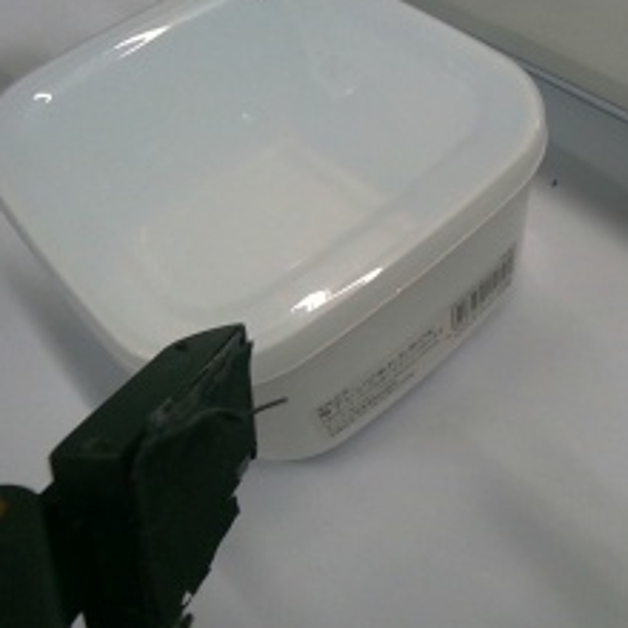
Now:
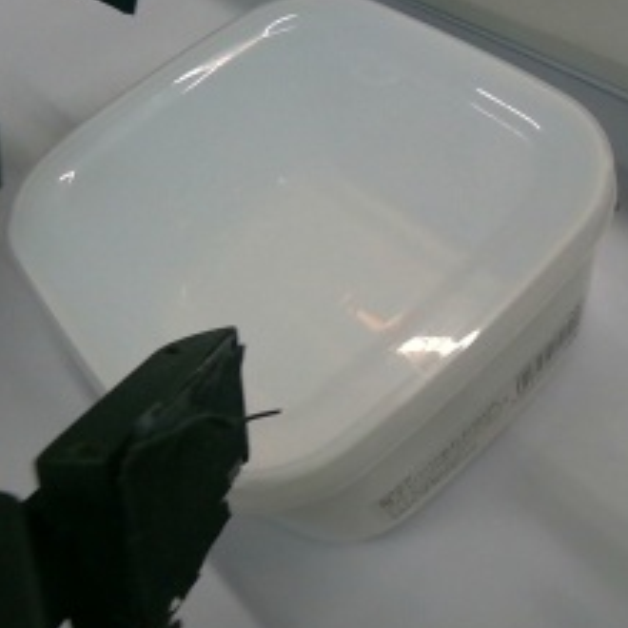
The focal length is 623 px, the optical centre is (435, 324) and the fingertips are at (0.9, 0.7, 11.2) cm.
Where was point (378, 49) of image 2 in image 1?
[344, 11]
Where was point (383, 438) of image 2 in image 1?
[322, 331]
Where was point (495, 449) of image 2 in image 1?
[432, 383]
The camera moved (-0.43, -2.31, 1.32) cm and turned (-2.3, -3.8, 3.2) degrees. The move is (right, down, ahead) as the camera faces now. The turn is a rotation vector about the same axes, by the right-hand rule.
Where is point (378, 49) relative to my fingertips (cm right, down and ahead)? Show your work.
Match in image 1: (344, 11)
Lens distortion: small
Corrected for the turn = (344, 11) rotated by (2.3, 3.8, -3.2) degrees = (366, -14)
Shift in y = -14 - 49 = -63 px
Pixels from centre = -14 - 324 = -338 px
Depth = (focal length · move down - pixels from centre · move ahead) / shift = (623 · (-2.31) - (-338) · 1.32) / (-63) = (-1439.13 - (-446.16)) / (-63) = -992.97 / (-63) = 15.8 cm
Right of the camera = (x - centre x) · depth / focal length = (378 - 435) · 15.8 / 623 = -1.4 cm
Down from the camera = (y - centre y) · depth / focal length = (49 - 324) · 15.8 / 623 = -7.0 cm
From the fingertips = (right, down, depth) - fingertips = (-1.4, -7.0, 15.8) - (0.9, 0.7, 11.2) = (-2.3, -7.7, 4.6) cm
Between the fingers? no
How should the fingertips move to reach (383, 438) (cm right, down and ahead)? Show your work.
Match in image 1: (322, 331)
Lens distortion: small
Corrected for the turn = (322, 331) rotated by (2.3, 3.8, -3.2) degrees = (364, 311)
Shift in y = 311 - 438 = -127 px
Pixels from centre = 311 - 324 = -13 px
Depth = (focal length · move down - pixels from centre · move ahead) / shift = (623 · (-2.31) - (-13) · 1.32) / (-127) = (-1439.13 - (-17.16)) / (-127) = -1421.97 / (-127) = 11.2 cm
Right of the camera = (x - centre x) · depth / focal length = (383 - 435) · 11.2 / 623 = -0.9 cm
Down from the camera = (y - centre y) · depth / focal length = (438 - 324) · 11.2 / 623 = 2.0 cm
From the fingertips = (right, down, depth) - fingertips = (-0.9, 2.0, 11.2) - (0.9, 0.7, 11.2) = (-1.8, 1.3, 0.0) cm
Between the fingers? maybe
